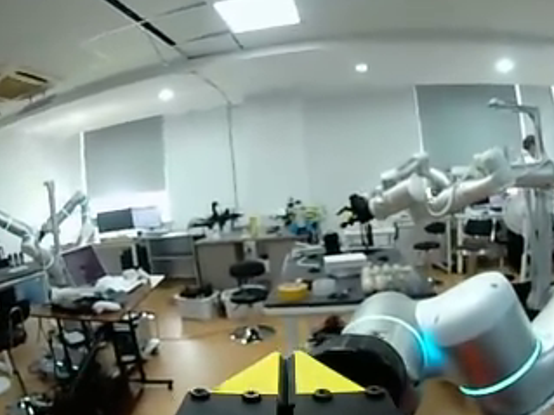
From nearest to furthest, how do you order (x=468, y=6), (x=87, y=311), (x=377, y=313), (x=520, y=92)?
(x=377, y=313) → (x=87, y=311) → (x=468, y=6) → (x=520, y=92)

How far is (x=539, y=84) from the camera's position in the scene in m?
4.20

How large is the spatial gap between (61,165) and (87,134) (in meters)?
0.71

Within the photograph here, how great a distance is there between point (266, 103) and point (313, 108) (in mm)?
647

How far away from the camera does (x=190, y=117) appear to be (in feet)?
16.80

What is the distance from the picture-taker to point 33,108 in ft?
12.16

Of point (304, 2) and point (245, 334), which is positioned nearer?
point (304, 2)

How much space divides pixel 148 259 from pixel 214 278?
5.839 feet

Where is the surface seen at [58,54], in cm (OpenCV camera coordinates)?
(-197.3, -138.9, 269.4)

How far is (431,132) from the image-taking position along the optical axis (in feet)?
15.18

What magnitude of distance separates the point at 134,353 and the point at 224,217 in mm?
2193

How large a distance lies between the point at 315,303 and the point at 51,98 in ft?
13.15

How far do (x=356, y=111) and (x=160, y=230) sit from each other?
3245 millimetres

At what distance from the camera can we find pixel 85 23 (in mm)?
2292

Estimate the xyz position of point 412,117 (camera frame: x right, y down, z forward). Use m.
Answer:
(1.830, -1.234, 4.666)

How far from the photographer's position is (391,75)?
421.4 centimetres

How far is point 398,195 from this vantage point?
1.39 m

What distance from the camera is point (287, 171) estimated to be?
492.7 centimetres

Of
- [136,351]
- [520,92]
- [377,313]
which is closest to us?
[377,313]

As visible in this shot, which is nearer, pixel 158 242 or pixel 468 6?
pixel 468 6

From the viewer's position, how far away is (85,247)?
1.95 m

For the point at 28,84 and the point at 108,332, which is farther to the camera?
the point at 28,84

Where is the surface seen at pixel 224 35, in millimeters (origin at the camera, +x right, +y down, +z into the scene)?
(-471, -1546, 3037)
